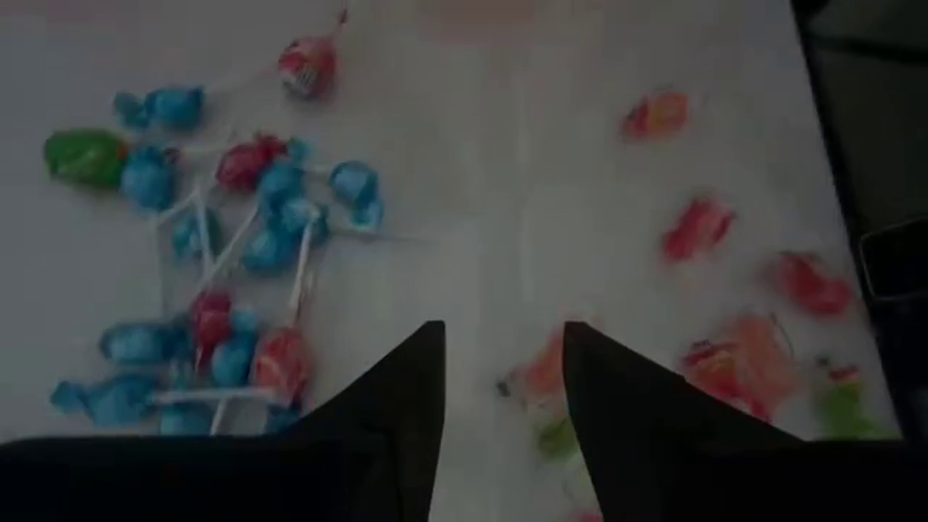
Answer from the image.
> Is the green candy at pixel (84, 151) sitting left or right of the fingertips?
left
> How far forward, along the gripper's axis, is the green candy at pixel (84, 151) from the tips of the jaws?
roughly 4.8 inches
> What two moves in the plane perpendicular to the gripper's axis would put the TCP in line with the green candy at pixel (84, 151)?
left by 7.4 inches, up by 1.2 inches
